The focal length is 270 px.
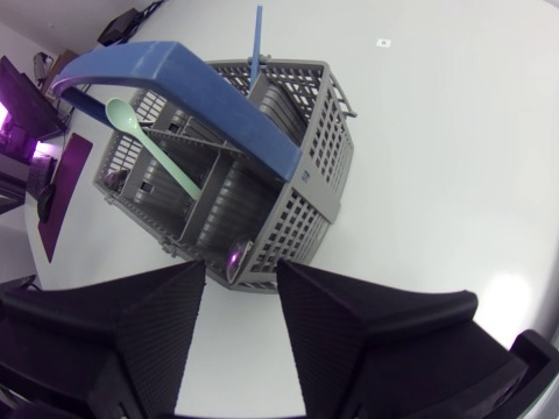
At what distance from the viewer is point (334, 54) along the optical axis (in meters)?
0.290

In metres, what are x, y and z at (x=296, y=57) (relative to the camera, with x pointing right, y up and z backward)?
(0.028, 0.203, -0.314)

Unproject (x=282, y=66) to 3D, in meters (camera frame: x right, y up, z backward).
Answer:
(0.004, 0.099, -0.166)

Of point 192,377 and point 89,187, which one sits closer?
point 192,377

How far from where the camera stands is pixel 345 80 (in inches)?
10.81

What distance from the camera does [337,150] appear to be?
19.5 cm

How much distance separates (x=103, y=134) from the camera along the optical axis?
50.6 cm

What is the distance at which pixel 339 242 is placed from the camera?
9.35 inches

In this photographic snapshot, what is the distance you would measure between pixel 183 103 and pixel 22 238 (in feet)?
9.560

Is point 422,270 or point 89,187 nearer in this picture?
point 422,270

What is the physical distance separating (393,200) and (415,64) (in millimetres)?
165

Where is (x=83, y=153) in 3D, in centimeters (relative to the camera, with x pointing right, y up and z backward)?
(-50.2, 14.3, -53.6)

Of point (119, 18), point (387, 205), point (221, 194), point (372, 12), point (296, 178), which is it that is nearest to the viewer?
point (296, 178)

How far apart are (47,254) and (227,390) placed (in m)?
0.658

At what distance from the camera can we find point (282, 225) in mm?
157

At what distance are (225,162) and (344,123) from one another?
94 mm

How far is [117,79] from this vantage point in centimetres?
7.4

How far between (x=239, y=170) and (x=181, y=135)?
64mm

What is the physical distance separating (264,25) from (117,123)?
308 mm

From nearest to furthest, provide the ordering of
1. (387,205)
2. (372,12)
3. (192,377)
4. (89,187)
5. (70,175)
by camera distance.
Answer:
1. (387,205)
2. (192,377)
3. (372,12)
4. (89,187)
5. (70,175)

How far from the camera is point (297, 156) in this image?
13.6cm

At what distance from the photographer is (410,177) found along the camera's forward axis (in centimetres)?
22.3

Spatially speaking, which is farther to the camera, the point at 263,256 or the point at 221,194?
the point at 221,194
